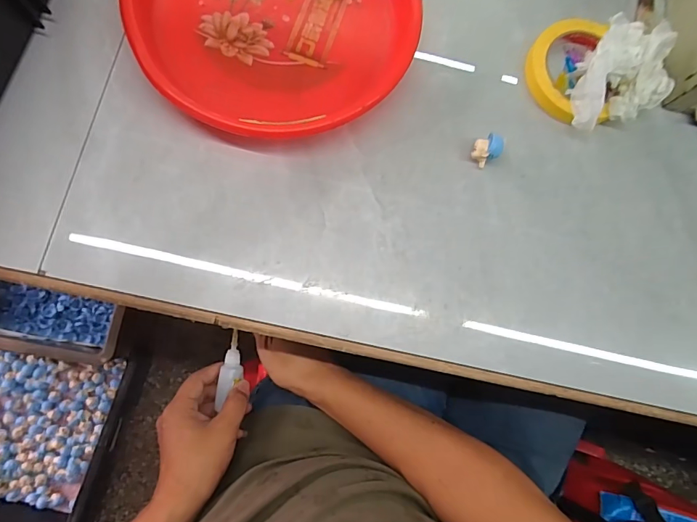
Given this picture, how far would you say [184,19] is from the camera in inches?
15.02

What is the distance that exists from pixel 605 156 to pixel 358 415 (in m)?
0.35

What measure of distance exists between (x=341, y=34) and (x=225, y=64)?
11.2cm

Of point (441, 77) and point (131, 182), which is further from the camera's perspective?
point (441, 77)

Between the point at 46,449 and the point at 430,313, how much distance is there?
39.34 inches

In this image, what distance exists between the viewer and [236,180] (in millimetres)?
370

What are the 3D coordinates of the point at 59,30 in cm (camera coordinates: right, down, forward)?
(-25.3, -20.1, 36.9)

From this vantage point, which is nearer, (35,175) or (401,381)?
(35,175)

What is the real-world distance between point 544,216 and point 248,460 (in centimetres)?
37.7

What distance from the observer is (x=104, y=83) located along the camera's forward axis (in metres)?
0.37

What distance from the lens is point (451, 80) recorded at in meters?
0.40

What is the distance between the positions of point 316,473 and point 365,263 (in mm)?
192

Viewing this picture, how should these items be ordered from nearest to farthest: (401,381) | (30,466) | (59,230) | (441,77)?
(59,230) < (441,77) < (401,381) < (30,466)

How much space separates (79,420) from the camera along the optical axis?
0.95 m

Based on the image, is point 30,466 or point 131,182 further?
point 30,466

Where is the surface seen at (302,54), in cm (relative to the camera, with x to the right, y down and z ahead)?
(-4.3, -19.2, 39.3)

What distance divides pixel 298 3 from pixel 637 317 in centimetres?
42.9

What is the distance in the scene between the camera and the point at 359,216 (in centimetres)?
37.6

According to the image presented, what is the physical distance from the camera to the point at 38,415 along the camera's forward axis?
0.94 meters

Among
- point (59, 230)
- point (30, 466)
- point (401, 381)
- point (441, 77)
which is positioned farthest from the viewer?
point (30, 466)

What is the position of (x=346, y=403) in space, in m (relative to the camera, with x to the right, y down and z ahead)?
(-0.002, 0.146, 0.431)

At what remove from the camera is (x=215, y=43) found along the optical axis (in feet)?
1.26

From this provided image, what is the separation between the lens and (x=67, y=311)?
0.88 metres
